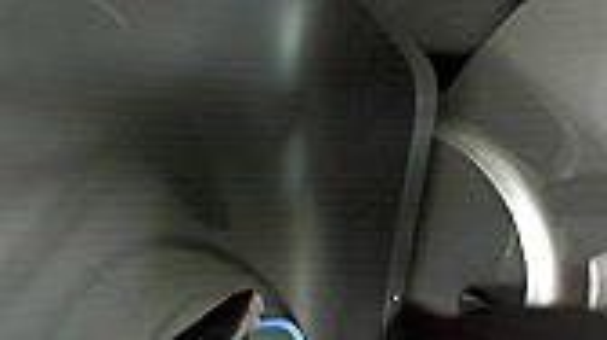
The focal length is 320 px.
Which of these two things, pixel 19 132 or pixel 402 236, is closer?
pixel 19 132

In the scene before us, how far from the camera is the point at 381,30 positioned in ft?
0.37

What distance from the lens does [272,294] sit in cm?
15.8

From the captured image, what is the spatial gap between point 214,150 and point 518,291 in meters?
0.12

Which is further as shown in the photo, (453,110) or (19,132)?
(453,110)

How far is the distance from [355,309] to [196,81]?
0.12 metres

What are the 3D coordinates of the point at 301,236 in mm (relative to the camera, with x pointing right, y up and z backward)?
(1, -27, -151)

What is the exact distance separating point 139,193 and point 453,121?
0.12 meters

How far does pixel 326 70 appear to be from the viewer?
0.13 m

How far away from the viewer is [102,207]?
11.2 cm

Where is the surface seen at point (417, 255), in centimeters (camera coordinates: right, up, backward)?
(5.2, -3.3, -14.1)

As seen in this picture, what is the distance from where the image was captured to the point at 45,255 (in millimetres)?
107

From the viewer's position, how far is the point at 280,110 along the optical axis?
0.433ft

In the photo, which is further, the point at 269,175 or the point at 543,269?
the point at 269,175

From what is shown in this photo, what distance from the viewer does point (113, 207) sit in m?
0.11

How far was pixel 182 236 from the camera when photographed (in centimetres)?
12.9

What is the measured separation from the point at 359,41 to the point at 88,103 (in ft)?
0.31

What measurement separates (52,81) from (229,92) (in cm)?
5.4

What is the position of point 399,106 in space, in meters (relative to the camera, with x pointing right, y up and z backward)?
(0.035, 0.025, -0.114)

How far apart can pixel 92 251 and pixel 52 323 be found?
0.03 meters

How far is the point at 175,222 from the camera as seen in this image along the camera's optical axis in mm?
126
